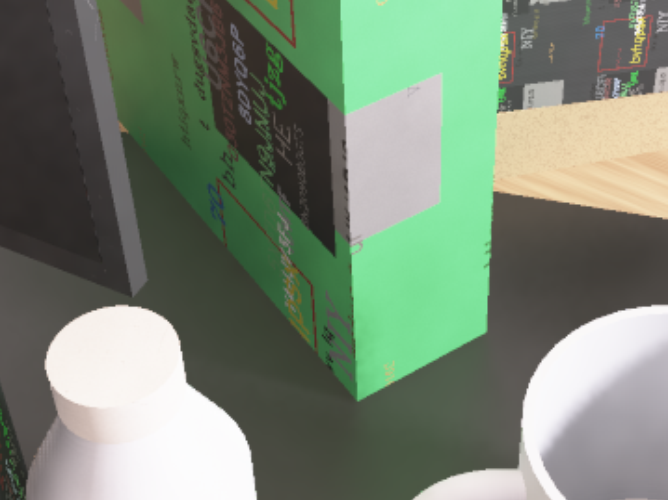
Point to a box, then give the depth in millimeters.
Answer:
(307,30), 416 millimeters

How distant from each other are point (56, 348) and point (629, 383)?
179 mm

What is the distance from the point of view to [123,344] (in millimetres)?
336

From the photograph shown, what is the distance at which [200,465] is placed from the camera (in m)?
0.35

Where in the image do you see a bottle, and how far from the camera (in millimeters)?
[146,499], 341 millimeters

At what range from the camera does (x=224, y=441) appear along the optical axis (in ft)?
1.17

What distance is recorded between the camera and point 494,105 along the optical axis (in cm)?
45.4

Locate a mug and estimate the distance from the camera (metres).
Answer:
(661,478), 0.465 metres

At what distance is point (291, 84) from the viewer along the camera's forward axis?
0.44 m

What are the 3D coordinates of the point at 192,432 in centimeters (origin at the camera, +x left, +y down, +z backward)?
(3.3, 4.3, -34.6)

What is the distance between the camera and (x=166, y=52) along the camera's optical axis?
532 mm

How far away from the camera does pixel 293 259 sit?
50.8cm

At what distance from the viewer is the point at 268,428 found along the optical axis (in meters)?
0.51

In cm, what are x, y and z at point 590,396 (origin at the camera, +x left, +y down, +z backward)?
(-7.6, 4.3, -42.9)
